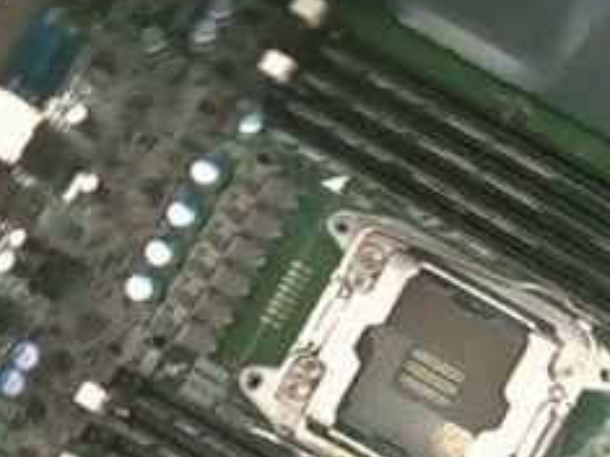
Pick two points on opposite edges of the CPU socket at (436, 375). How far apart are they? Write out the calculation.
Real size ≈ 8.3 cm
Opposite edges: (315, 310), (553, 438)
Size in the image = √((553 - 315)² + (438 - 310)²) = 270 px
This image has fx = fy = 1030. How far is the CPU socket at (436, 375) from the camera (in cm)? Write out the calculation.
Depth = focal length × real size / size in the image = 1030 × 8.3 / 270 = 31.7 cm
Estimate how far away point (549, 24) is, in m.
0.26
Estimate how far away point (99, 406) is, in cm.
30.5
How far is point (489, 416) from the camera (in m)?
0.32
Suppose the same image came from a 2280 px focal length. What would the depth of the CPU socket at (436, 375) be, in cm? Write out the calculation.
Depth = focal length × real size / size in the image = 2280 × 8.3 / 270 = 70.1 cm
